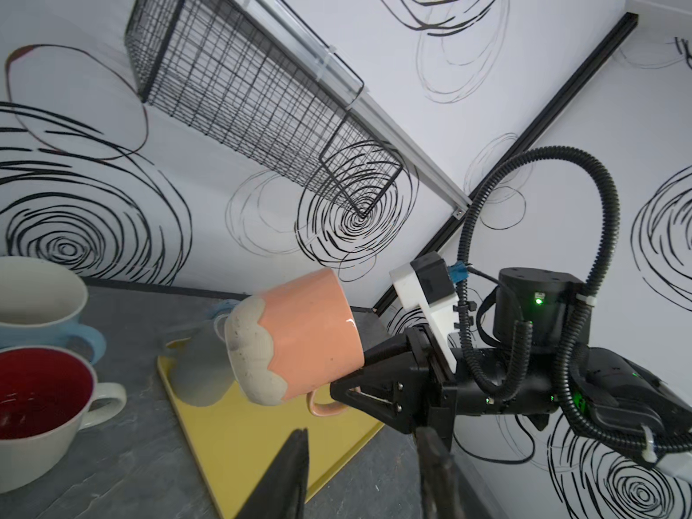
Tell me the sideways distance I'd have to cover to line up with the glossy pale-blue mug at pixel (21, 298).
A) left: 32.6 cm
B) right: 32.6 cm
A)
Tell me the sideways distance I'd have to cover to line up with the orange mug at pixel (291, 330).
A) left: 5.0 cm
B) right: 5.0 cm
A)
Along the line the hand is pointing, how far ahead of the fingertips does the glossy pale-blue mug at pixel (21, 298) lie?
A) 18.8 cm
B) 28.6 cm
C) 12.3 cm
D) 8.1 cm
A)
The orange mug at pixel (291, 330): how far in front of the fingers, along the direction the hand points?
A) 5.5 cm
B) 7.9 cm
C) 11.4 cm
C)
